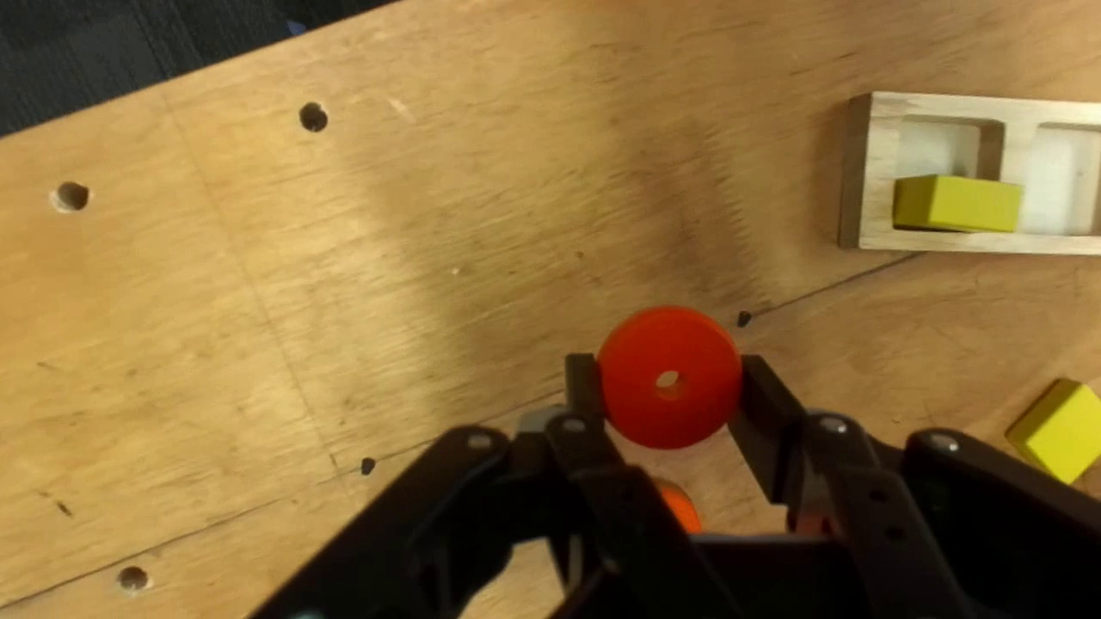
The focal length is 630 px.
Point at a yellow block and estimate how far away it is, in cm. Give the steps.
Position in the image: (942, 203)
Endpoints: (955, 231), (959, 177)
Span in pixels = √((959 − 955)² + (231 − 177)²) = 54 px
Actual span ≈ 1.7 cm
Distance from the camera = focal length × actual span ÷ span in pixels = 630 × 1.7 ÷ 54 = 19.8 cm
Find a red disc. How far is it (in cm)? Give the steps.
Position in the image: (671, 362)
Endpoints: (660, 307), (683, 446)
Span in pixels = √((683 − 660)² + (446 − 307)²) = 141 px
Actual span ≈ 3.6 cm
Distance from the camera = focal length × actual span ÷ span in pixels = 630 × 3.6 ÷ 141 = 16.1 cm
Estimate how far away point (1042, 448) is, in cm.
24.2
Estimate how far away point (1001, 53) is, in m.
0.228
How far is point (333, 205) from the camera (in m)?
0.212
